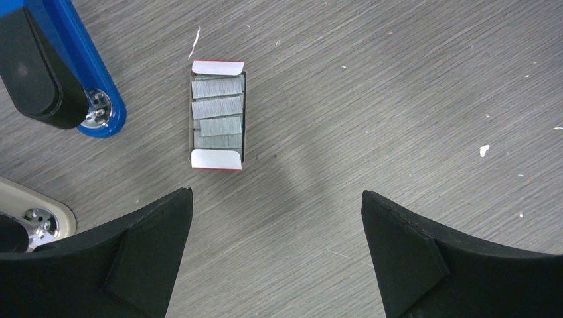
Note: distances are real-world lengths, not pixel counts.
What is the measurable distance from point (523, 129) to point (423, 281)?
0.22 m

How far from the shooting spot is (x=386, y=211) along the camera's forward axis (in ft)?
0.37

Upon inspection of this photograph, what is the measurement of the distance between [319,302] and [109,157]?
0.649ft

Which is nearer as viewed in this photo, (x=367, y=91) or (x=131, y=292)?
(x=131, y=292)

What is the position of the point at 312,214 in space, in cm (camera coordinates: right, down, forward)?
(2.4, 4.2, 22.4)

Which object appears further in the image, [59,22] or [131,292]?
[59,22]

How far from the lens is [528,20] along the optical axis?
223 millimetres

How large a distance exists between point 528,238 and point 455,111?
0.401 feet

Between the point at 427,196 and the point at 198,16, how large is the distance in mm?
225

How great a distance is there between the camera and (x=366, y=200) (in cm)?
13.9

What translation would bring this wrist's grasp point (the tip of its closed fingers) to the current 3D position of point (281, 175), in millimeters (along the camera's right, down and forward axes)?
(3, -6, 72)

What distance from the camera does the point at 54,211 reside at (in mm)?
207

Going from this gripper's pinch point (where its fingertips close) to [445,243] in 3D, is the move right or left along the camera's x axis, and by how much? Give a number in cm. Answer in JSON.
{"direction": "right", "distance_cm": 4.6}

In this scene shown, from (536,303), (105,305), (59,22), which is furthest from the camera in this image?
(59,22)

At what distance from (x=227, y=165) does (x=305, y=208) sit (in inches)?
2.73

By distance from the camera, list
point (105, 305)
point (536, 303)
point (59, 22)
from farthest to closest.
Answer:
1. point (59, 22)
2. point (105, 305)
3. point (536, 303)

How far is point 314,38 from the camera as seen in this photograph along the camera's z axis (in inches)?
8.53

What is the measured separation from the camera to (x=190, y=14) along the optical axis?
0.21 meters

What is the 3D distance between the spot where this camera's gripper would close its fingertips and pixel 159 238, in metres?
0.06

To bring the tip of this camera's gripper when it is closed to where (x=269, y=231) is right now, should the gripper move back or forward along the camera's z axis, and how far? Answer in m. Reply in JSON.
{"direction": "forward", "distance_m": 0.074}

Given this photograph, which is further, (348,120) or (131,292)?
(348,120)

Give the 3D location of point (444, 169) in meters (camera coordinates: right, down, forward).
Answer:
(0.130, 0.007, 0.227)

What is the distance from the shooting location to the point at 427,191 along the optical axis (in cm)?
22.7

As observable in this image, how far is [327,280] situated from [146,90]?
203 millimetres

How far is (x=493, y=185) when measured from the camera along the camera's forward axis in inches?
9.04

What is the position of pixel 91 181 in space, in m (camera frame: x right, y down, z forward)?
(-0.143, 0.015, 0.215)

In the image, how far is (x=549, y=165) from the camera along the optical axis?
0.757 ft
